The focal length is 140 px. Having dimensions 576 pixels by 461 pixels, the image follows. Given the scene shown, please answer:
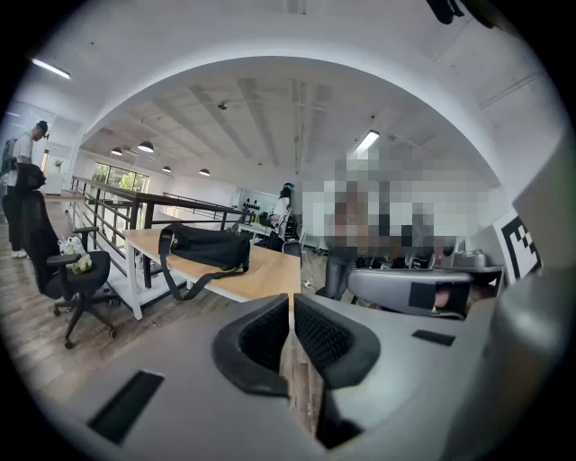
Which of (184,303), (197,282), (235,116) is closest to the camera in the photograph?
(197,282)

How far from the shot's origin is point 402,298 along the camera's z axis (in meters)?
0.071

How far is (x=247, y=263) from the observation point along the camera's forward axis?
660mm

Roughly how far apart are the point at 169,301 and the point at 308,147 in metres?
4.597

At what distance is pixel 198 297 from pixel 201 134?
5.280 meters

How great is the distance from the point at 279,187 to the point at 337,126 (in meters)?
3.725

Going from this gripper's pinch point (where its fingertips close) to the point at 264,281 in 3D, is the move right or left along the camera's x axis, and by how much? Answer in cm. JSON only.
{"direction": "left", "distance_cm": 12.3}

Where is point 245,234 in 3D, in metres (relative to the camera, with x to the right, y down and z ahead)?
(-0.231, 0.032, 0.704)

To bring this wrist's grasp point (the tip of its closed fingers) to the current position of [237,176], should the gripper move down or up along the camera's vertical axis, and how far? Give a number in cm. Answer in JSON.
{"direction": "up", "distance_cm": 243.0}

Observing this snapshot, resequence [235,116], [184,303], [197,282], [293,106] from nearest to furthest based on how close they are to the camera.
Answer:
[197,282] < [184,303] < [293,106] < [235,116]

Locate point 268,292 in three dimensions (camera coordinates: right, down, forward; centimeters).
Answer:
(-8.2, 26.4, 52.8)

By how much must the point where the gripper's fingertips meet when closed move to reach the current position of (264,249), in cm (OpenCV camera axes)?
(-22.7, 13.9, 109.1)

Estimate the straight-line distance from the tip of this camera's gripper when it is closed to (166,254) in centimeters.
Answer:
74.5

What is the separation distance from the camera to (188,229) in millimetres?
615

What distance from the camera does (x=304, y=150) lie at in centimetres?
385.9

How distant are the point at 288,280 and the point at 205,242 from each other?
1.559 feet

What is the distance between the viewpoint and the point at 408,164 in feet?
7.739

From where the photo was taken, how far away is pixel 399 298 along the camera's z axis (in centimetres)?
7.2

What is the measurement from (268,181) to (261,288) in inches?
231.33

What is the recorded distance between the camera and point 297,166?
511.2 cm

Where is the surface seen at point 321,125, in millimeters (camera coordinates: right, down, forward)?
(772, -2399, 2668)

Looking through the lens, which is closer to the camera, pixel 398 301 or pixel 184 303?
pixel 398 301

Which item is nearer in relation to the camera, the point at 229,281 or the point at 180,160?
the point at 229,281

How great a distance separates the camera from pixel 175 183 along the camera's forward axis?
4.950 metres

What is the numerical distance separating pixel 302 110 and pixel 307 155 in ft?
6.676

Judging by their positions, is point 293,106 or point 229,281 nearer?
point 229,281

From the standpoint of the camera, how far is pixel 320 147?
358.3cm
